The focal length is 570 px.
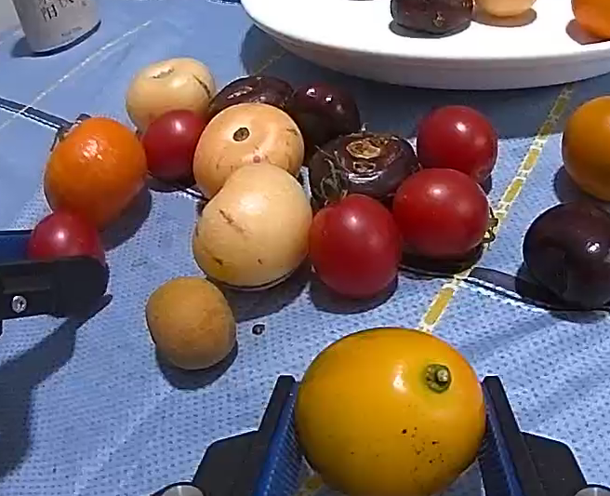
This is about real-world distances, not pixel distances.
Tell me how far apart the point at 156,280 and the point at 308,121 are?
0.275ft

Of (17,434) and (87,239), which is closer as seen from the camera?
(17,434)

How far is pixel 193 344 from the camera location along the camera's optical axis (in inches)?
6.19

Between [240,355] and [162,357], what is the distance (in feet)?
0.088

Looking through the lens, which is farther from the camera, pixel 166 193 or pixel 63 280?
pixel 166 193

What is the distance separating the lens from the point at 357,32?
0.294m

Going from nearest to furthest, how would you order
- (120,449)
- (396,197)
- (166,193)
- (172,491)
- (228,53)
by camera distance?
(172,491) → (120,449) → (396,197) → (166,193) → (228,53)

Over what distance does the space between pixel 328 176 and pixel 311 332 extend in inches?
2.16

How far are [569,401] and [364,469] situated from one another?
0.074 meters

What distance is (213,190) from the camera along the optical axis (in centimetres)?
20.5

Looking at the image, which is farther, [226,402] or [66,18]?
[66,18]

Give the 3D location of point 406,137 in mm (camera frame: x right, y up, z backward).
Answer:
(42, 47, -235)

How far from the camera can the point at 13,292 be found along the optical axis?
0.507 feet

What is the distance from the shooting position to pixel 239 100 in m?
0.240

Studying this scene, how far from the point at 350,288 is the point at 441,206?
0.037 metres

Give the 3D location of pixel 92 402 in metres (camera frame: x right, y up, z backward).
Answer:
(-0.069, -0.048, -0.169)

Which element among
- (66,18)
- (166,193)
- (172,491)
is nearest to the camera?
(172,491)

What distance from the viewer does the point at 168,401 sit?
0.165m

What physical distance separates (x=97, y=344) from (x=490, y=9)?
245 millimetres

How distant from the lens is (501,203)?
19.7 centimetres

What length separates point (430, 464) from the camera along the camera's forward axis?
9.2 cm

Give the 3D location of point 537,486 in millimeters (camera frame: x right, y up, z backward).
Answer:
(34, -36, -76)

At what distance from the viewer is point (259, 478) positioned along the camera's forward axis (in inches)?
3.33
